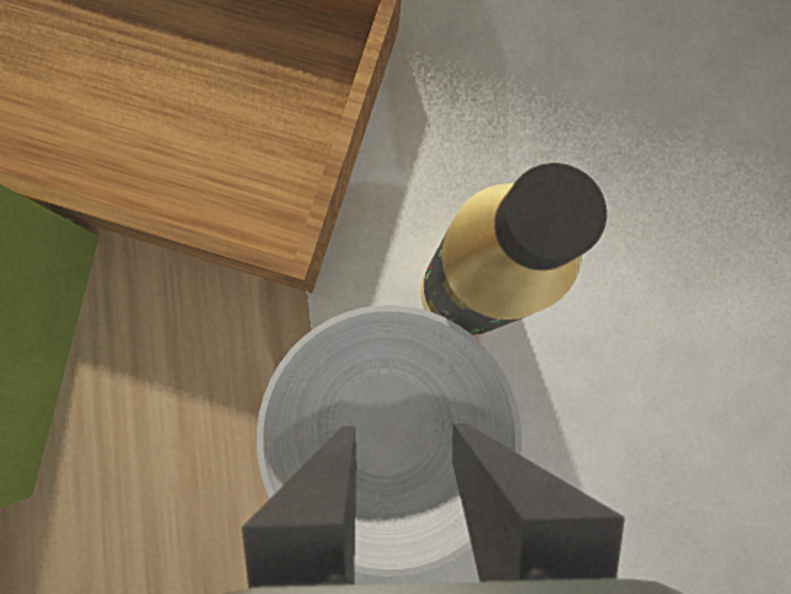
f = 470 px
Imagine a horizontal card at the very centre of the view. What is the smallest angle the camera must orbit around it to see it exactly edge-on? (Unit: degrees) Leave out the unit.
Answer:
79
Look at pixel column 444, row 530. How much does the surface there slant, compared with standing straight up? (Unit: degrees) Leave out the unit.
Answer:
15
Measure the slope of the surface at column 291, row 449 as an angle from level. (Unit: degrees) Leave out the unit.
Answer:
64
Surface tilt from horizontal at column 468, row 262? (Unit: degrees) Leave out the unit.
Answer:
64
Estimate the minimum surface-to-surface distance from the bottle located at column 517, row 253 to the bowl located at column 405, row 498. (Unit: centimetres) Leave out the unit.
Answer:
0.5
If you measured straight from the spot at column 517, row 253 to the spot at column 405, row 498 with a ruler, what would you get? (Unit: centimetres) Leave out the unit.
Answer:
14.8
